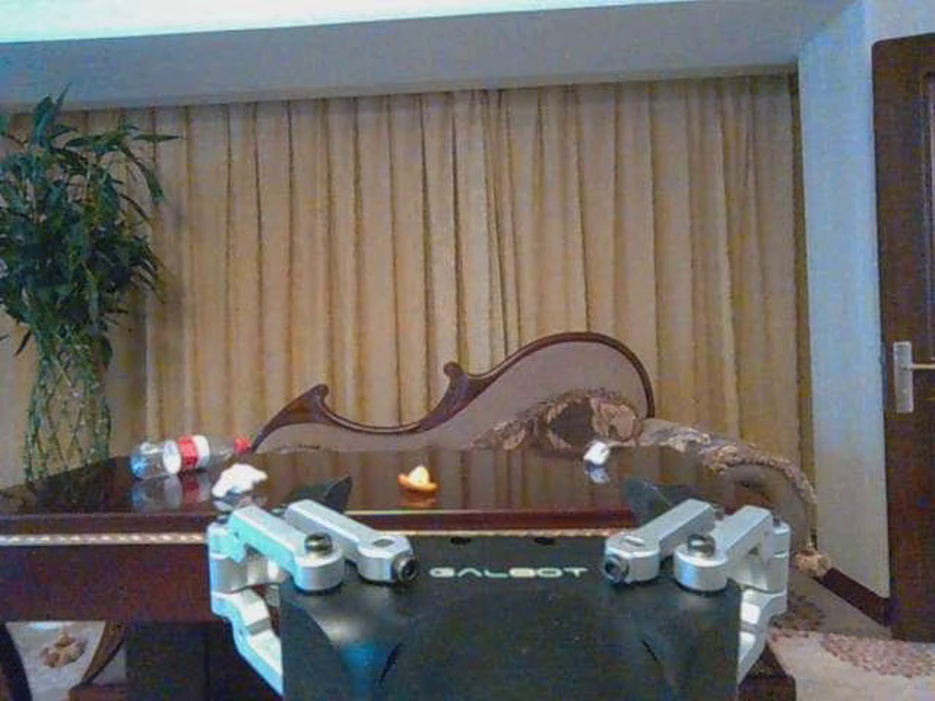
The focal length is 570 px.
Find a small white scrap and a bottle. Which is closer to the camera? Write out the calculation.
Small white scrap: at (241, 475), depth ≈ 87.5 cm
Bottle: at (190, 453), depth ≈ 103.2 cm
Compare the depths: 87.5 < 103.2
Answer: small white scrap
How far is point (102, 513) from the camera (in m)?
0.800
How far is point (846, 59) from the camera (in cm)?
213.1
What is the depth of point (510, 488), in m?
0.876
